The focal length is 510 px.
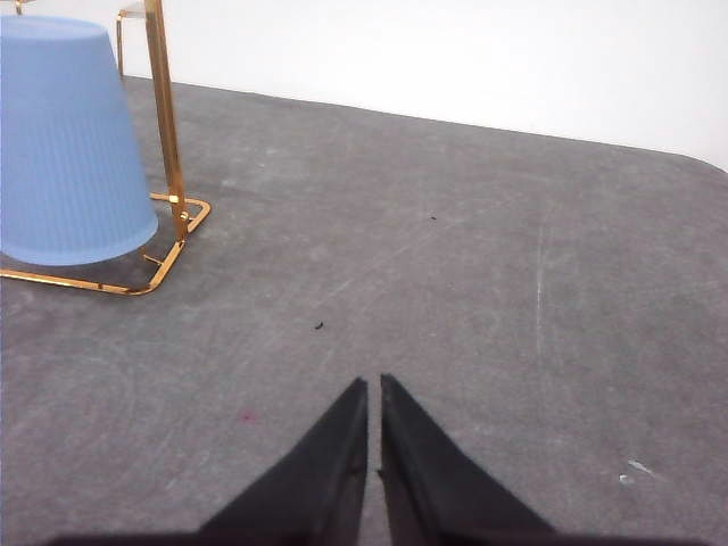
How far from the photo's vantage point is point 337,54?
66.0cm

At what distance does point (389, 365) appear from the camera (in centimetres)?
29.3

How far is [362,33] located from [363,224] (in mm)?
338

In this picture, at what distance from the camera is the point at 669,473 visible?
0.830 ft

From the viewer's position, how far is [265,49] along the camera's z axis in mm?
665

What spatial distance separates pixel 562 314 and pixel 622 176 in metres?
0.32

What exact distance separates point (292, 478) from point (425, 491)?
0.066ft

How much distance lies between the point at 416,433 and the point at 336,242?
310 millimetres

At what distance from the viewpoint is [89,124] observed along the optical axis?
0.811 feet

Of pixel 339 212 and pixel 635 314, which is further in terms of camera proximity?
pixel 339 212

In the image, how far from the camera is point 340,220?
42.8 cm

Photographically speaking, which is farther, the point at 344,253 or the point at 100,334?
the point at 344,253

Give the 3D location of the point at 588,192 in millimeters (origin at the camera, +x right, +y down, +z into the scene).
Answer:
(225, -83, 542)

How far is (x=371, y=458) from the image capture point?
0.11 metres

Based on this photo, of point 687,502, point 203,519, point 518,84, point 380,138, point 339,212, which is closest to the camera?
point 203,519

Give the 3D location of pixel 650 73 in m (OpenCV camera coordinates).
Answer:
(0.339, -0.244, 0.635)

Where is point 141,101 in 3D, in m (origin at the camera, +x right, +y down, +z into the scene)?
(-0.274, -0.201, 0.612)

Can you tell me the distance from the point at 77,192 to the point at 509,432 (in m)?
0.25

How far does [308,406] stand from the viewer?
0.858ft

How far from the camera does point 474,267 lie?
390 mm

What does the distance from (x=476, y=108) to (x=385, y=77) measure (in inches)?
4.96

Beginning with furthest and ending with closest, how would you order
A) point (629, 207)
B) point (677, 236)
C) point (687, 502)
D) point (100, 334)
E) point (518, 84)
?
point (518, 84) → point (629, 207) → point (677, 236) → point (100, 334) → point (687, 502)

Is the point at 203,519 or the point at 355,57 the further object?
the point at 355,57
